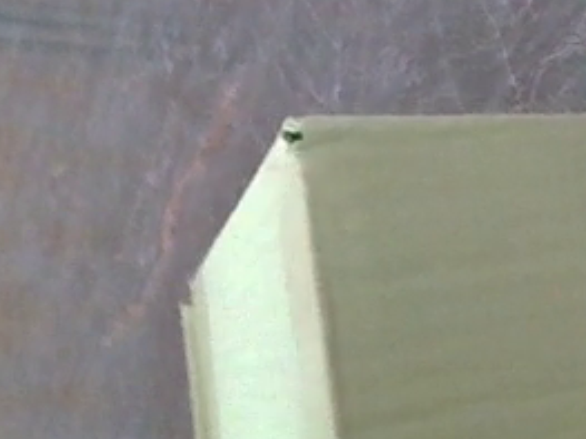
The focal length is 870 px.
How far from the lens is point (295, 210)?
8.5 centimetres

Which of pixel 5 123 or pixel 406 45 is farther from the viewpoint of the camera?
pixel 5 123

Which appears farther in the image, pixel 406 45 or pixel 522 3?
pixel 406 45

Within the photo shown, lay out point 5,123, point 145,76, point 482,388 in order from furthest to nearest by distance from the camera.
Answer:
point 5,123, point 145,76, point 482,388

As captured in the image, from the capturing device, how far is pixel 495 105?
18.2 centimetres

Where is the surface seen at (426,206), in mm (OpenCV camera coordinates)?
(13, -1, 85)

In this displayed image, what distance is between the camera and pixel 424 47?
20.6 centimetres

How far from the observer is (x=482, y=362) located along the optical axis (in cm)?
8.4

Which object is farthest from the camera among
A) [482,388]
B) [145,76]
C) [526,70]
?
[145,76]

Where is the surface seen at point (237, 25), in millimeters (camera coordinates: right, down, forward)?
(-18, -65, 300)

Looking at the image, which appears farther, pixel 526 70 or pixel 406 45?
pixel 406 45

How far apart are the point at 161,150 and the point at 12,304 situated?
0.30 metres

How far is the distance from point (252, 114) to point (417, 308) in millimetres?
212

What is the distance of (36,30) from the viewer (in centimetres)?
55.5

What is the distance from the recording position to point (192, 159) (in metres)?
0.34

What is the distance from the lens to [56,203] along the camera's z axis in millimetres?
515

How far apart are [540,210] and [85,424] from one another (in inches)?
16.36

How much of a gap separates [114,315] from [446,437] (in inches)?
13.87

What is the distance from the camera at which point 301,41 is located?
260 mm

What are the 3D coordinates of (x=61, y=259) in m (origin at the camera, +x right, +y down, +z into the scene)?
(-0.124, 0.022, 0.506)

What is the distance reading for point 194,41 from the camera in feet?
1.09

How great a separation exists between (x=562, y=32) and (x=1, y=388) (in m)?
0.58
